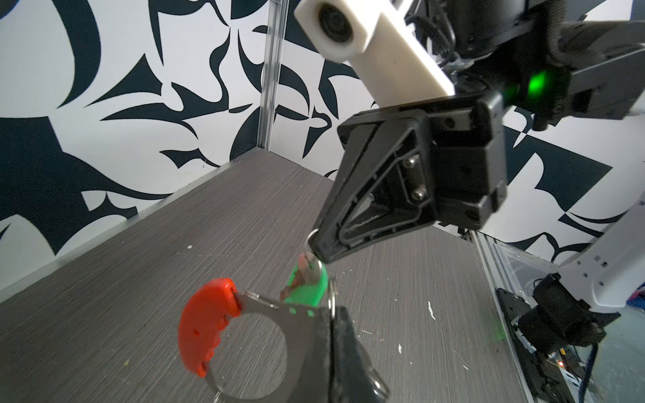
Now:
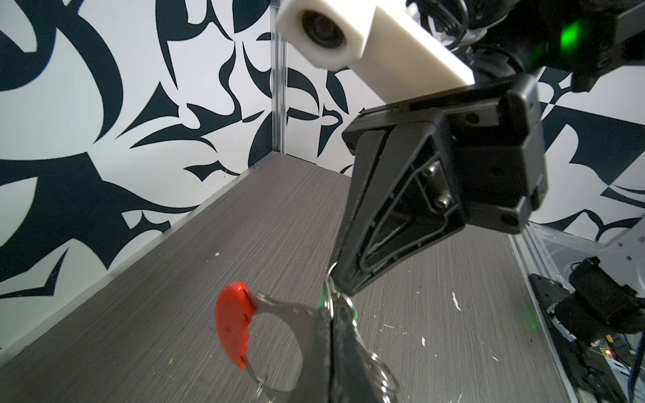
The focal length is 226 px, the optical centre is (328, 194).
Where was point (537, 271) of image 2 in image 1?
[503, 286]
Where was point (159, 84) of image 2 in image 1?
[143, 56]
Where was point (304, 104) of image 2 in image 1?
[295, 103]
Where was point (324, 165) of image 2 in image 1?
[309, 166]
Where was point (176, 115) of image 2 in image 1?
[158, 93]
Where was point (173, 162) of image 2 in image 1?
[149, 143]
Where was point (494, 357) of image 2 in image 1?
[465, 366]
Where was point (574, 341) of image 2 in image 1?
[534, 353]
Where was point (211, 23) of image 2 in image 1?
[207, 4]
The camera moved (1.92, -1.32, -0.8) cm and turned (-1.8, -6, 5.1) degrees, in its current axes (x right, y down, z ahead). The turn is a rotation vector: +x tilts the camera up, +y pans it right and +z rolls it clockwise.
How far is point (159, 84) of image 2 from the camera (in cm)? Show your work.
In image 1: (143, 56)
Lens distortion: small, but non-square pixels can throw off triangulation
Depth by eye: about 39.0 cm
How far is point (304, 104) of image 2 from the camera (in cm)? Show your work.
In image 1: (295, 103)
Lens distortion: small
With the camera's turn undone = (295, 103) rotated by (1.8, 6, -5.1) degrees = (310, 98)
Parallax in x = 310 - 304 = 6 px, too small to triangulate
Depth by eye: about 69.4 cm
